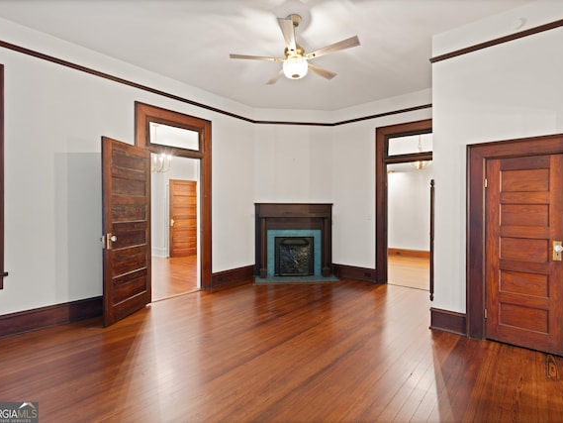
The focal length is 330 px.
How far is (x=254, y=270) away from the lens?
19.9ft

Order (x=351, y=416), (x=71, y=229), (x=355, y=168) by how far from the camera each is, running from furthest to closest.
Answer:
(x=355, y=168), (x=71, y=229), (x=351, y=416)

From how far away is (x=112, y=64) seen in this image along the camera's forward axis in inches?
162

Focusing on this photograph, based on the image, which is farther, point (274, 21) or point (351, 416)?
point (274, 21)

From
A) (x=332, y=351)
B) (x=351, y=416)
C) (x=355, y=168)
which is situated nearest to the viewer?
(x=351, y=416)

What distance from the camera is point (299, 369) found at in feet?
8.61

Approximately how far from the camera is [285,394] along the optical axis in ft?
7.43

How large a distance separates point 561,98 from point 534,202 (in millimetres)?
913

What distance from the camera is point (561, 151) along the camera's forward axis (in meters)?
2.73

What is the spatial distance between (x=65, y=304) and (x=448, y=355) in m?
4.01

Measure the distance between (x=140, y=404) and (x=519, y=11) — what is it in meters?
4.48

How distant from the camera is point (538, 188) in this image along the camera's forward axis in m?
2.84

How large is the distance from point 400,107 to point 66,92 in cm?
467

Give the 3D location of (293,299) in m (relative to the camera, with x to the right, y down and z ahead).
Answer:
(0.17, 1.24, 4.59)

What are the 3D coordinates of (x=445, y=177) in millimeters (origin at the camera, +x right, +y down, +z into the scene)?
(1724, -353, 3357)

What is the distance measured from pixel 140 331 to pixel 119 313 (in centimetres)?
50

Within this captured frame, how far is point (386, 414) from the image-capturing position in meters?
2.02

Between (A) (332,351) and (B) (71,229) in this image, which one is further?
(B) (71,229)

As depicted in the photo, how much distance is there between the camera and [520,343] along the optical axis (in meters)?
2.93

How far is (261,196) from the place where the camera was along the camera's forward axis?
612cm

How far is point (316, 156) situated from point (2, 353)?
198 inches

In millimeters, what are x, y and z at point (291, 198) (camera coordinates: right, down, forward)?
(191, -242, 6106)

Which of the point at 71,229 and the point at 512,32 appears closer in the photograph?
the point at 512,32
